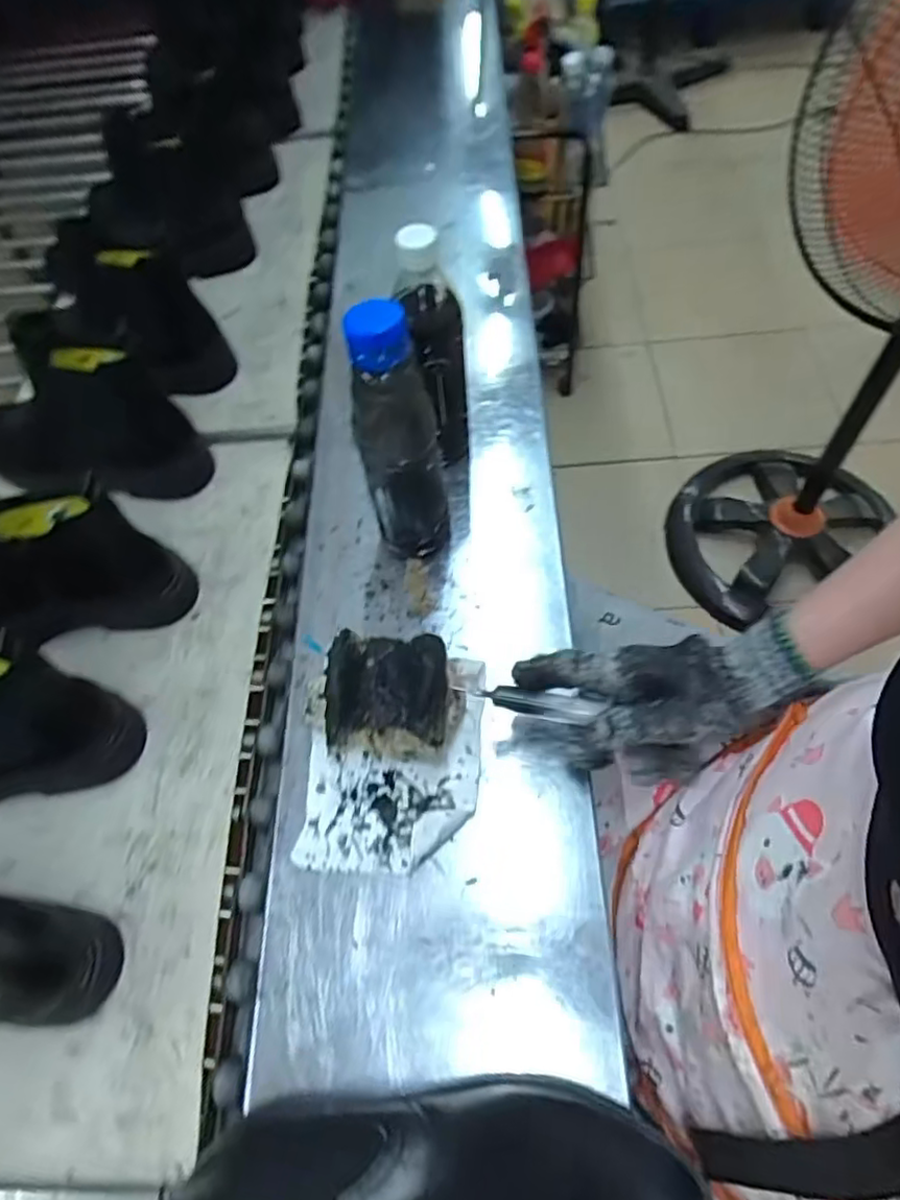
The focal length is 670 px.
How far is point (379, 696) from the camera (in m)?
0.443
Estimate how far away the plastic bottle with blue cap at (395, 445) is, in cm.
50.5
